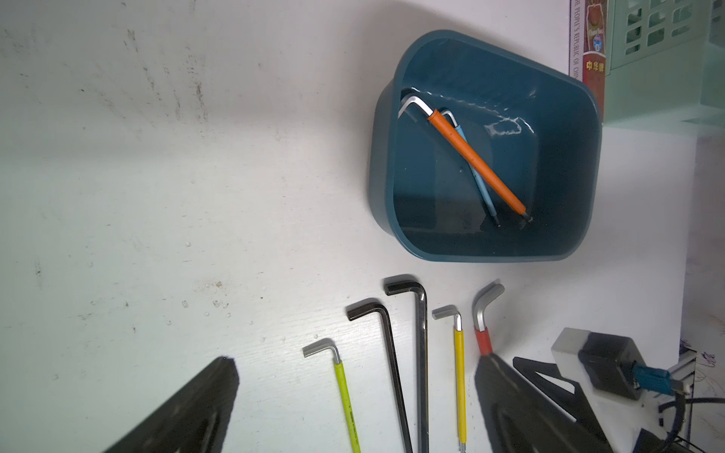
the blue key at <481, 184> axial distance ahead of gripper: 211 mm
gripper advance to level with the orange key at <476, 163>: 202 mm
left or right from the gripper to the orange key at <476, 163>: right
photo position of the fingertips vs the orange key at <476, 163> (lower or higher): lower
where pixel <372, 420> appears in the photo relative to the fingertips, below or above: below
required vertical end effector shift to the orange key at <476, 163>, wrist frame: up by 21 mm
